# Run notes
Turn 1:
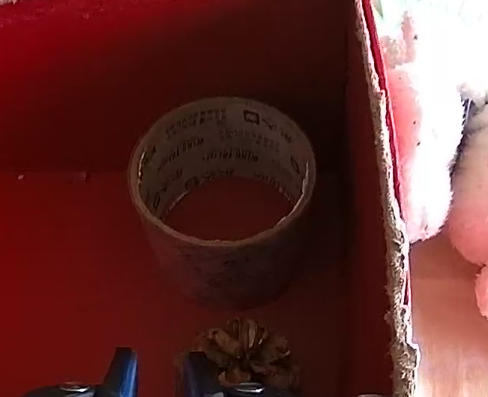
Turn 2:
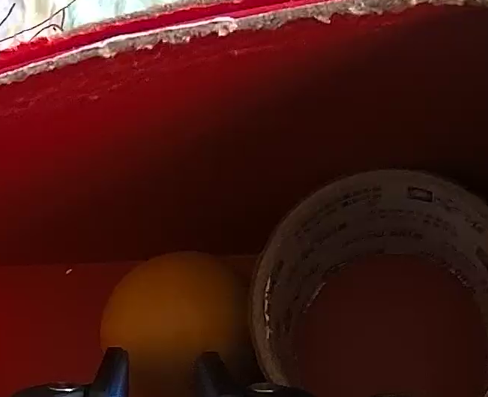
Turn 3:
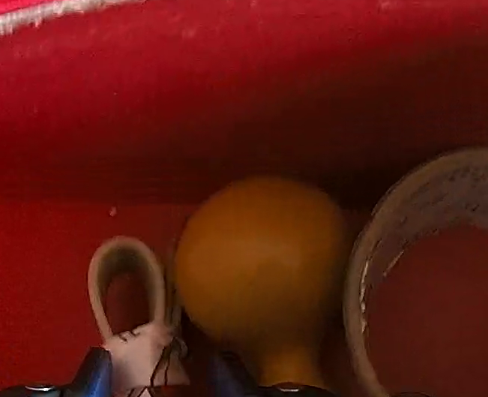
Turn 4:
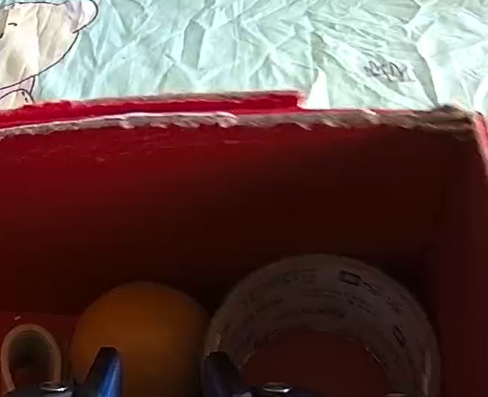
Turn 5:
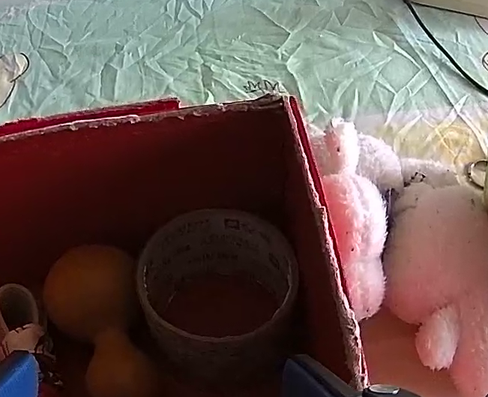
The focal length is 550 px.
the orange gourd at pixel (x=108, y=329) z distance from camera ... 10.9 in
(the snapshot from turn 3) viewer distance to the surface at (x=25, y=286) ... 9.3 in
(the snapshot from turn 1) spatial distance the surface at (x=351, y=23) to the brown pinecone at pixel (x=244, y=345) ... 5.1 in
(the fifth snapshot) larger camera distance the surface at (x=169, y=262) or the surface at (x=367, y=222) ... The surface at (x=169, y=262)
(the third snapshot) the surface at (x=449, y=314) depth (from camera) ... 6.7 in
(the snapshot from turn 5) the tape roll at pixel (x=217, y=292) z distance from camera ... 12.9 in
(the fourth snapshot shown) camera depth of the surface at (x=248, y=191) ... 7.0 in
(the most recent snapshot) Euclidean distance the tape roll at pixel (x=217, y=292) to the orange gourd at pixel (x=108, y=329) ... 2.9 in
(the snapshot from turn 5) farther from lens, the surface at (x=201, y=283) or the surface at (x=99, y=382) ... The surface at (x=201, y=283)
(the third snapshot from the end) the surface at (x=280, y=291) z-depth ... 5.7 in
